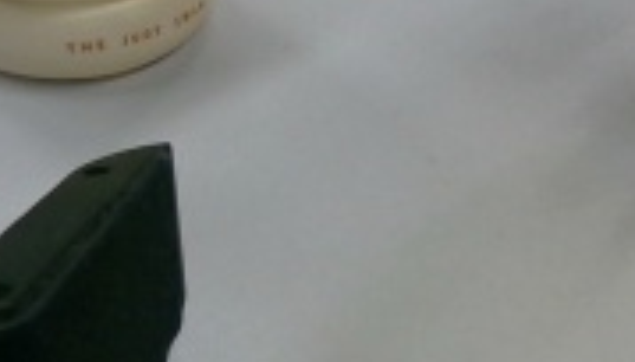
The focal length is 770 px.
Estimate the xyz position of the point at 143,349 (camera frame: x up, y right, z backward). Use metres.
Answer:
(-0.019, -0.019, -0.090)

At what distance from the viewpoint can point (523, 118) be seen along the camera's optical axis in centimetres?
29.2

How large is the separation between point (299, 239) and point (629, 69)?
17.8 centimetres

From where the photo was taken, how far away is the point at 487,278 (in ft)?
0.78

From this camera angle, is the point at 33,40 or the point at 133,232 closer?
the point at 133,232

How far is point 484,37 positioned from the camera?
326mm

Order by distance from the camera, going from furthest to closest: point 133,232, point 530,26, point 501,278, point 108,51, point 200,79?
point 530,26 → point 200,79 → point 108,51 → point 501,278 → point 133,232

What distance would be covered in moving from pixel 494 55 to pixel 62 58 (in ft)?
0.56

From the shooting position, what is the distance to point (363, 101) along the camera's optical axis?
289 mm

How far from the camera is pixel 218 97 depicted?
0.28 m

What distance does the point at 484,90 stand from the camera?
0.989 feet

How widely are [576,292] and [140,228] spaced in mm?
183

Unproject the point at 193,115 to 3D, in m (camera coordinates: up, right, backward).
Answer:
(0.023, -0.042, -0.273)

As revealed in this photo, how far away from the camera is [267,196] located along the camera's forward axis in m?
0.25

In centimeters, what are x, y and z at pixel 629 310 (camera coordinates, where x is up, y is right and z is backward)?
(-4.1, 9.8, -23.5)

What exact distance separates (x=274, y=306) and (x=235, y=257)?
0.02 m

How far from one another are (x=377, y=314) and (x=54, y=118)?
0.12m

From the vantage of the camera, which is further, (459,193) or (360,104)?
(360,104)

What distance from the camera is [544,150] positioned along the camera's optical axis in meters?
0.28

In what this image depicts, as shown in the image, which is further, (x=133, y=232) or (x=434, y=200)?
(x=434, y=200)

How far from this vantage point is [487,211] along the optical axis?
25.7 centimetres

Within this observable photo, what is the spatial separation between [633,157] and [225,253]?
0.522 ft

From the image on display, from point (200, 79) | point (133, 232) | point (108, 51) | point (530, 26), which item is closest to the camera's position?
point (133, 232)
